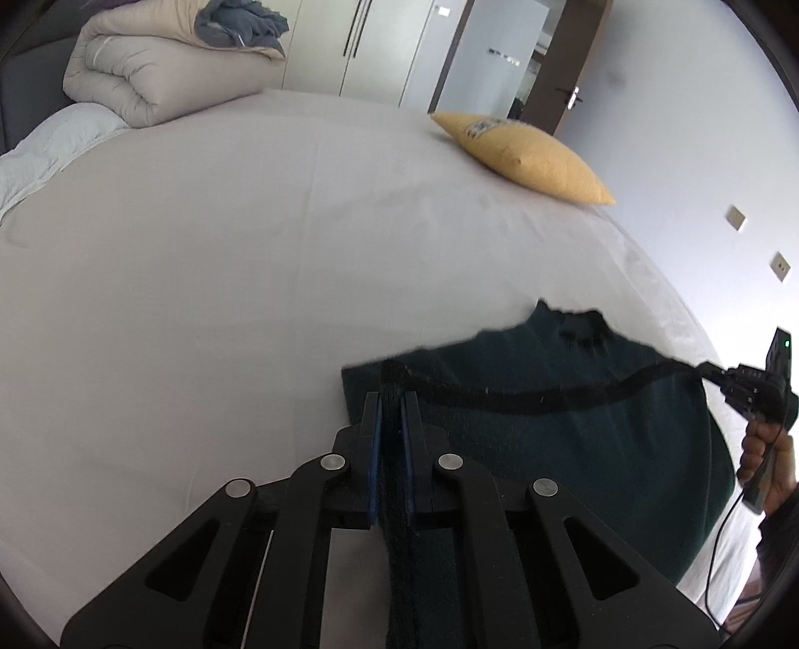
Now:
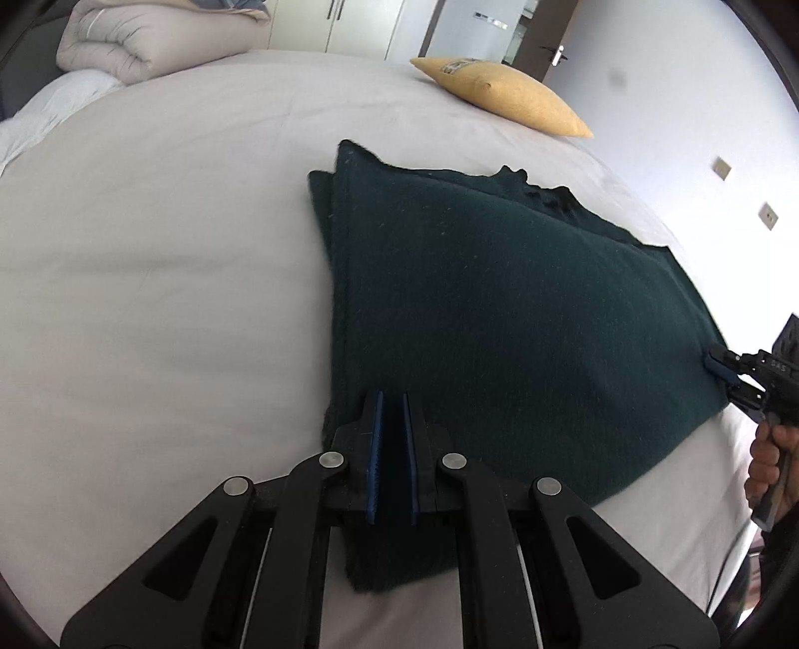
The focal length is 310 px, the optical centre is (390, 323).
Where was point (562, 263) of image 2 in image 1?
[591, 468]
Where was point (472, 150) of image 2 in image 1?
[504, 264]
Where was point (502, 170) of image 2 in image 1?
[538, 304]
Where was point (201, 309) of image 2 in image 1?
hidden
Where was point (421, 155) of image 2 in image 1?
[451, 284]
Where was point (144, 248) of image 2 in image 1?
[148, 448]
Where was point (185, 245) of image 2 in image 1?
[195, 456]
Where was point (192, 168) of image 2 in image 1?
[186, 307]
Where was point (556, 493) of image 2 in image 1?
on the gripper
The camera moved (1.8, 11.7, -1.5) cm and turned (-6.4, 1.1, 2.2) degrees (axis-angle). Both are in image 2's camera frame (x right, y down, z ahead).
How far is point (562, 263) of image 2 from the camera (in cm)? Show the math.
In image 1: (591, 468)
Lens distortion: too large to triangulate
Depth by eye ≈ 18.9 cm
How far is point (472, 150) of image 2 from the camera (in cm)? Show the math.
In image 1: (504, 264)
Lens distortion: too large to triangulate
Depth by eye ≈ 36.0 cm
